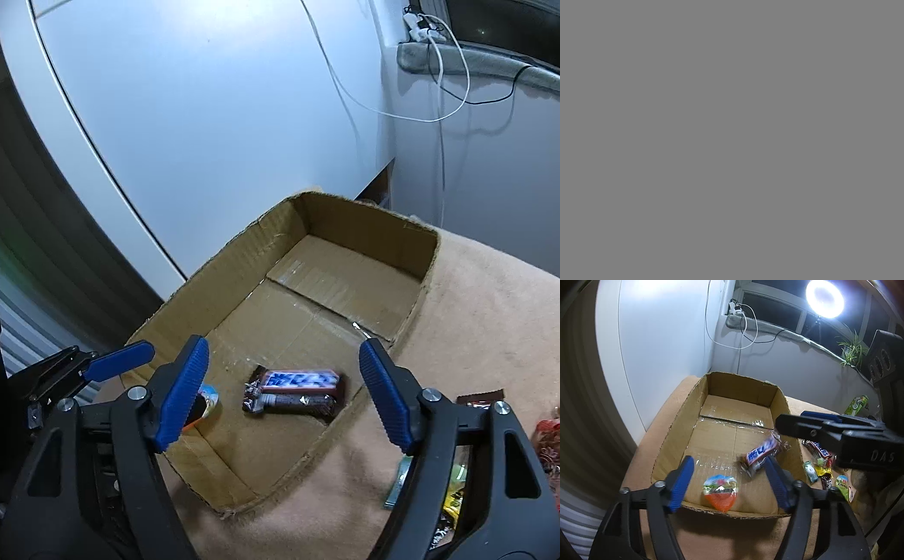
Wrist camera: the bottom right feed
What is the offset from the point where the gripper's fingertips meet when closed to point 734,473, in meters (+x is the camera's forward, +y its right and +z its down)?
(0.052, 0.007, 0.039)

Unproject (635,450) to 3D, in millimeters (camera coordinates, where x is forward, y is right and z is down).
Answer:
(188, -168, 47)

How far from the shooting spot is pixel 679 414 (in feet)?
0.55

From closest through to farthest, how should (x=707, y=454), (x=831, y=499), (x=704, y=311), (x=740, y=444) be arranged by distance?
1. (x=831, y=499)
2. (x=707, y=454)
3. (x=740, y=444)
4. (x=704, y=311)

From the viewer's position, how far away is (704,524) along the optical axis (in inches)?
5.06

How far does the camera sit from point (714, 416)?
255 millimetres

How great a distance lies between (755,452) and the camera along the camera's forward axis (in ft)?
0.59

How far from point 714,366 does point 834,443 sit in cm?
76.9

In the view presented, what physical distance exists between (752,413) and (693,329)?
0.30 metres

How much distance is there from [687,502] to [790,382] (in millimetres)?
805

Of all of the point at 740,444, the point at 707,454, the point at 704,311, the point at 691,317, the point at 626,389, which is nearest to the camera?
the point at 626,389

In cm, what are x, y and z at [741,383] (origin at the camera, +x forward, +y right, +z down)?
(28.1, 2.5, -8.8)

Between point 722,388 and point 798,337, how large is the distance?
22.94 inches

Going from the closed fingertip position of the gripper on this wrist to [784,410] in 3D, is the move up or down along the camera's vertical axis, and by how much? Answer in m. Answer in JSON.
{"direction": "up", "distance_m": 0.058}

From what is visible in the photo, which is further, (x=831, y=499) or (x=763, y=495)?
(x=763, y=495)

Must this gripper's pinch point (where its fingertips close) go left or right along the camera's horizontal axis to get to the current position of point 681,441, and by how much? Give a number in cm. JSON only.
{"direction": "left", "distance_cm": 6.9}

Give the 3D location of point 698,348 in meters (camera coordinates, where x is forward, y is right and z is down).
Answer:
(0.405, -0.112, -0.265)

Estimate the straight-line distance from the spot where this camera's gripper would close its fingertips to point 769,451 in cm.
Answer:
7.4

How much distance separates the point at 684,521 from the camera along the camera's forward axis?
0.412ft

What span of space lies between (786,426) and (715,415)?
0.17 m

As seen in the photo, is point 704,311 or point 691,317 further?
point 704,311

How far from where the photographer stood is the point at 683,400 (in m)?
0.29

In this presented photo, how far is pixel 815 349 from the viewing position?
0.55m

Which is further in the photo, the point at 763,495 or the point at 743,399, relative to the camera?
the point at 743,399

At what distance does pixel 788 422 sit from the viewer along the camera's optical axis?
0.10m

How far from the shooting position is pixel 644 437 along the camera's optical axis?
20.1 cm

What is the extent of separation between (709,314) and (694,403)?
0.41 metres
